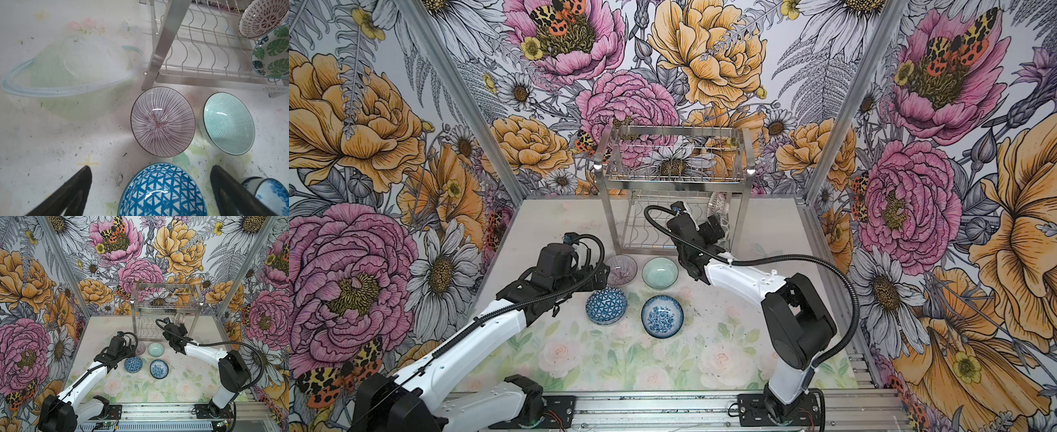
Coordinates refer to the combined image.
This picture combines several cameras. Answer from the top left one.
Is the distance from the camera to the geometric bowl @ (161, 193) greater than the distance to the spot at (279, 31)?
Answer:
No
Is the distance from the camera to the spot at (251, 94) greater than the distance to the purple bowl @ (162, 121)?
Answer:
Yes
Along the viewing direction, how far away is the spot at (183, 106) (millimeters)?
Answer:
232 mm
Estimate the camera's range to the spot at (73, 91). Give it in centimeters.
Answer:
25.4 cm
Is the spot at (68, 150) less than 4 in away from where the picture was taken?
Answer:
No
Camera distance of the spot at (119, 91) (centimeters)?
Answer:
27.0 cm
